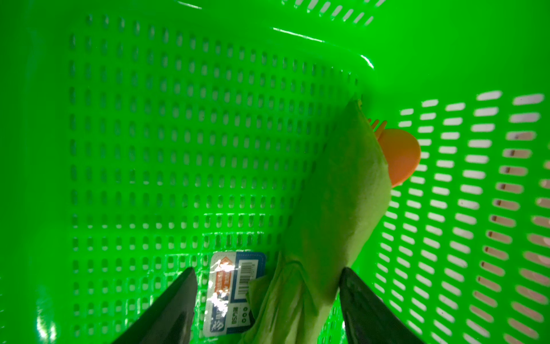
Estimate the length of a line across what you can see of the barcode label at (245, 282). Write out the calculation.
True span ≈ 2.6 cm
Edge pixels: (243, 299), (248, 259)
Apparent span = sqrt((248 - 243)^2 + (299 - 259)^2) = 40 px
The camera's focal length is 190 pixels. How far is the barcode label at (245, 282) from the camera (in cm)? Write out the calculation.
Depth = focal length * true span / apparent span = 190 * 2.6 / 40 = 12.3 cm
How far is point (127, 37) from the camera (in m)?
0.094
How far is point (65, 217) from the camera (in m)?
0.096
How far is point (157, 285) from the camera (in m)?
0.113
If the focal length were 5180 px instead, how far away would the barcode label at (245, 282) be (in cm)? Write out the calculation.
Depth = focal length * true span / apparent span = 5180 * 2.6 / 40 = 336.7 cm
